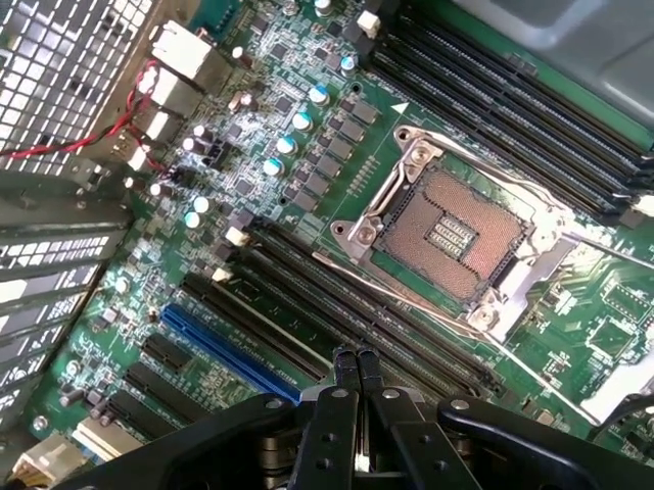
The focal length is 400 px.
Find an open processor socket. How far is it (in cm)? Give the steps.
Position in the image: (450, 230)
Opposite edges: (384, 182), (534, 283)
Span in the image = √((534 - 384)² + (283 - 182)²) = 181 px
Real span ≈ 8.4 cm
Depth = focal length × real span / span in the image = 400 × 8.4 / 181 = 18.6 cm
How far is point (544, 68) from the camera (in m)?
0.185
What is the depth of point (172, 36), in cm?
17.6
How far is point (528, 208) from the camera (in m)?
0.192
